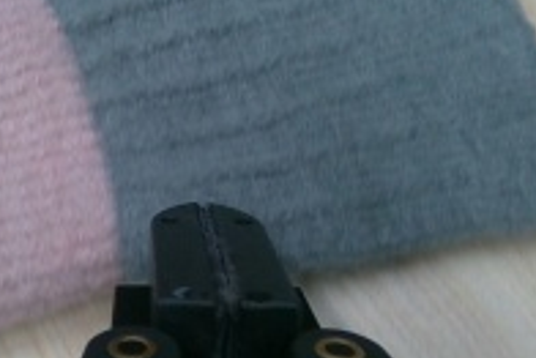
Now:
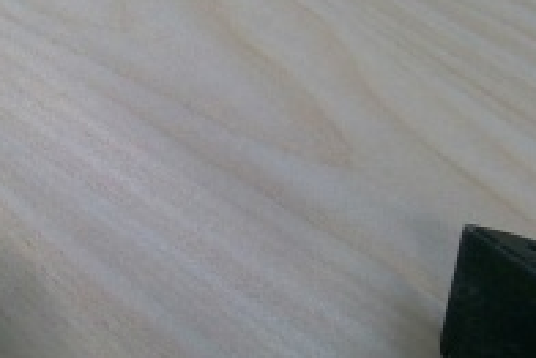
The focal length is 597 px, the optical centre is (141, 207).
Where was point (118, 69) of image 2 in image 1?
[527, 3]
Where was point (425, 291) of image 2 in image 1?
out of view
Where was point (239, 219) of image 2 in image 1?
out of view
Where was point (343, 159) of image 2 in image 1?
out of view
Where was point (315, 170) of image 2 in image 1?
out of view
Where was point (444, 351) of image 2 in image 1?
out of view
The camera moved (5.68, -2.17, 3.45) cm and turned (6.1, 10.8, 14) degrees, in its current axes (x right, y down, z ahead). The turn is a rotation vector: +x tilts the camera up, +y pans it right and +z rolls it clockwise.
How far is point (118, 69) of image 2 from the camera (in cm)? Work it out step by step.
Same point in image 1: (527, 3)
Lens distortion: small
With the camera's turn undone = (527, 3) rotated by (-6.1, -10.8, -14) degrees = (330, 22)
Disparity in x = 330 - 118 = 212 px
Pixels from centre = 330 - 141 = 189 px
Depth = (focal length * move right - pixels from centre * move ahead) / disparity = (597 * 5.68 - 189 * 3.45) / 212 = (3390.96 - 652.05) / 212 = 2738.91 / 212 = 12.9 cm
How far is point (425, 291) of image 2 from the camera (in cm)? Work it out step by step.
Same point in image 1: out of view, so can't triangulate
Estimated depth ~ 10.6 cm
